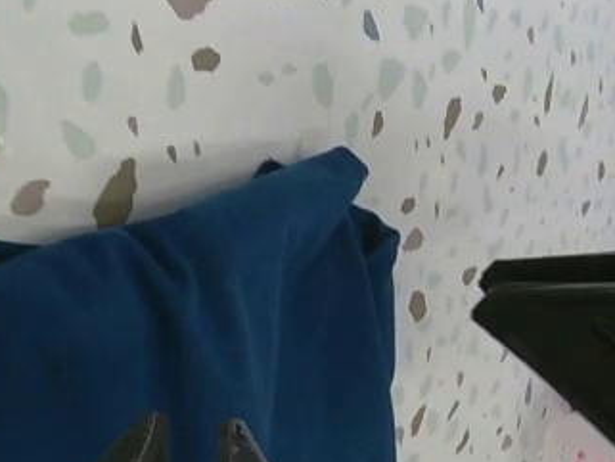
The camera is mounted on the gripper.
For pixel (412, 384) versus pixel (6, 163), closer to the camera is pixel (6, 163).
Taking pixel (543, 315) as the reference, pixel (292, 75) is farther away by 6.0 cm.
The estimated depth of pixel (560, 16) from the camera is 51.8 cm.
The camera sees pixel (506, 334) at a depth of 24.6 cm.
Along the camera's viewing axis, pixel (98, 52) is 22.6 cm out.
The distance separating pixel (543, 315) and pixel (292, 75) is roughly 13.3 cm.
